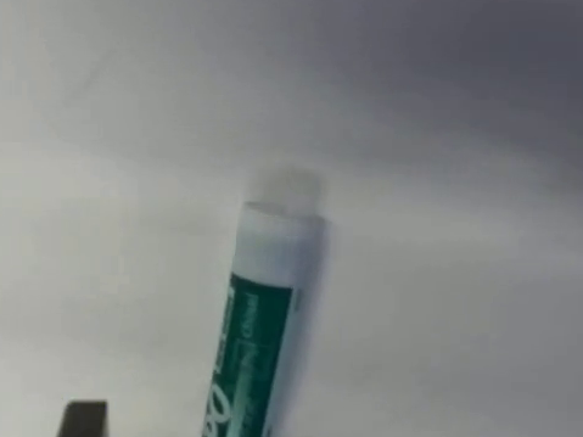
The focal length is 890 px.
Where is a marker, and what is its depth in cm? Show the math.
Position in the image: (278, 227)
Endpoints: (211, 386), (280, 399)
Size in the image = sqrt((280 - 211)^2 + (399 - 386)^2) = 70 px
Physical size: about 1.8 cm
Distance = focal length * physical size / size in the image = 890 * 1.8 / 70 = 22.9 cm
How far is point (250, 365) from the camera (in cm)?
22.4
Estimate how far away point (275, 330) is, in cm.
22.4
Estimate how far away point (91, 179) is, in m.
0.22
